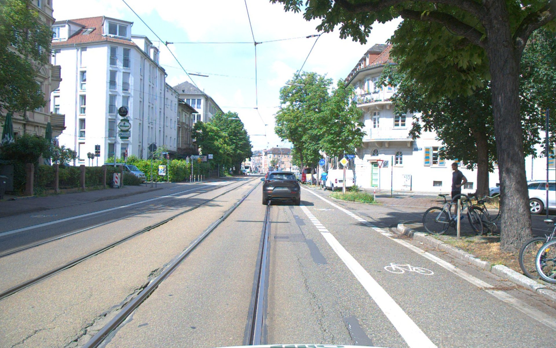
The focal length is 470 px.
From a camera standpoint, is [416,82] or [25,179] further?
[25,179]

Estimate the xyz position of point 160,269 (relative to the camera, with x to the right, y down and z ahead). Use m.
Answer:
(-1.90, 1.45, 7.25)

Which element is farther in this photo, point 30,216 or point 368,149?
point 368,149

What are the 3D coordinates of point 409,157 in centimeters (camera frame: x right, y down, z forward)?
(1170, -125, 4299)

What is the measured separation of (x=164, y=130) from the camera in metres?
73.1

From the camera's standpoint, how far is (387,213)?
19.7 m

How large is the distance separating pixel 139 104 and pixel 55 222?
157 feet

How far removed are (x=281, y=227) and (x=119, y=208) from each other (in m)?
8.39

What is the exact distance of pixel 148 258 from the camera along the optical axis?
8.16m

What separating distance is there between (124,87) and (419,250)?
5197 cm

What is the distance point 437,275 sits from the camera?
24.3ft

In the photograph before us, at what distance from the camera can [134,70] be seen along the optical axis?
185 ft

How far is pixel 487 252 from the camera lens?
29.4 feet

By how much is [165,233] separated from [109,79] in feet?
157

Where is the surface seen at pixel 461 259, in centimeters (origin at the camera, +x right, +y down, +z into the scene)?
(346, 164, 906)

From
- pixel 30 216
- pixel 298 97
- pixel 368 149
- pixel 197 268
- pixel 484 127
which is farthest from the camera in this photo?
pixel 298 97

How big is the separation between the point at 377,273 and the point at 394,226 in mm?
7619

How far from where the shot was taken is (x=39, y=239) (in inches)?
397

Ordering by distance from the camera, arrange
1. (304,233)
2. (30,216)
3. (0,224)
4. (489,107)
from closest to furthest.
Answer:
(304,233), (0,224), (30,216), (489,107)

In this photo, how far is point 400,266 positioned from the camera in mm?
8153

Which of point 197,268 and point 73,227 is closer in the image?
point 197,268

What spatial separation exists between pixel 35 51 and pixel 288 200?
1181cm

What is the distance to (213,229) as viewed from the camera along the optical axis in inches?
486
